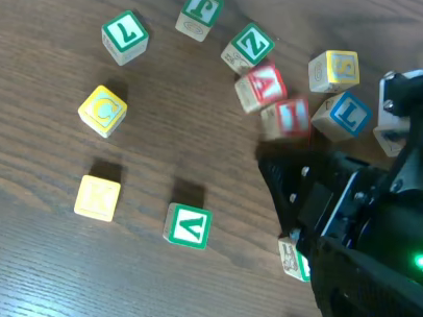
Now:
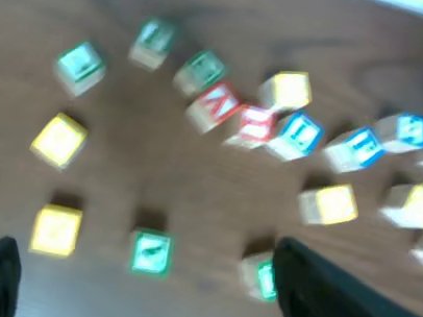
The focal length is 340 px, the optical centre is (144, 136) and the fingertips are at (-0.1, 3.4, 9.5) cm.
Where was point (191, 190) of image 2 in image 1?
[230, 166]
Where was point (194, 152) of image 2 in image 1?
[236, 129]
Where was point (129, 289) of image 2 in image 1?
[167, 258]
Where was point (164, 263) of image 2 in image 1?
[202, 236]
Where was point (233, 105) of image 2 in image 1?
[281, 86]
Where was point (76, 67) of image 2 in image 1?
[121, 36]
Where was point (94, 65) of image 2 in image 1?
[139, 34]
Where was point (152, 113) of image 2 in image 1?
[195, 86]
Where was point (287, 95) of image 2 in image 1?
[337, 73]
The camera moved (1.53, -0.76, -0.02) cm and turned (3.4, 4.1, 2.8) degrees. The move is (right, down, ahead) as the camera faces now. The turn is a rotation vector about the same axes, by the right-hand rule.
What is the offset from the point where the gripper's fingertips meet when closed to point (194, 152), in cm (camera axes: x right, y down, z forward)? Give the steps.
In image 1: (236, 129)
Lens distortion: small
Corrected for the turn = (236, 129) rotated by (-3.4, -4.1, -2.8) degrees = (210, 145)
Disparity in x = 210 - 194 = 16 px
Pixels from centre = 210 - 144 = 66 px
Depth = (focal length * move right - pixels from centre * move ahead) / disparity = (340 * 1.53 - 66 * (-0.02)) / 16 = (520.2 - (-1.32)) / 16 = 521.52 / 16 = 32.6 cm
Right of the camera = (x - centre x) * depth / focal length = (194 - 144) * 32.6 / 340 = 4.8 cm
Down from the camera = (y - centre y) * depth / focal length = (152 - 136) * 32.6 / 340 = 1.5 cm
Offset = (right, down, depth) - fingertips = (4.8, 1.5, 32.6) - (-0.1, 3.4, 9.5) = (4.9, -1.9, 23.1) cm
Is that point where the fingertips would close? no
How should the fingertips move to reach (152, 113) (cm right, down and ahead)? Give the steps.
In image 1: (195, 86)
Lens distortion: small
Corrected for the turn = (195, 86) rotated by (-3.4, -4.1, -2.8) degrees = (168, 105)
Disparity in x = 168 - 152 = 16 px
Pixels from centre = 168 - 144 = 24 px
Depth = (focal length * move right - pixels from centre * move ahead) / disparity = (340 * 1.53 - 24 * (-0.02)) / 16 = (520.2 - (-0.48)) / 16 = 520.68 / 16 = 32.5 cm
Right of the camera = (x - centre x) * depth / focal length = (152 - 144) * 32.5 / 340 = 0.8 cm
Down from the camera = (y - centre y) * depth / focal length = (113 - 136) * 32.5 / 340 = -2.2 cm
Offset = (right, down, depth) - fingertips = (0.8, -2.2, 32.5) - (-0.1, 3.4, 9.5) = (0.9, -5.6, 23.0) cm
Is that point where the fingertips would close? no
